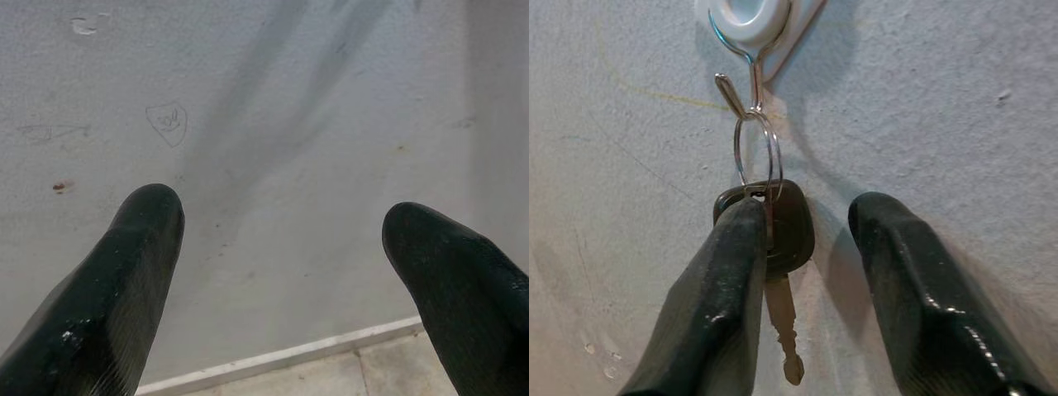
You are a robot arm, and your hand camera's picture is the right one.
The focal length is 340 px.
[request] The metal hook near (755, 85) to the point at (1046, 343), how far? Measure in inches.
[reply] 4.9 inches
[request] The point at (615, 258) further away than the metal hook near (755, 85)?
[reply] yep
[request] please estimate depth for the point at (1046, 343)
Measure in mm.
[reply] 97 millimetres
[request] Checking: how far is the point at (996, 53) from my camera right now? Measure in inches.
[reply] 3.4 inches
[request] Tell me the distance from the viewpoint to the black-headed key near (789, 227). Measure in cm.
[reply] 12.7 centimetres
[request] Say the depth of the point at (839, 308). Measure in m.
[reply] 0.134 metres
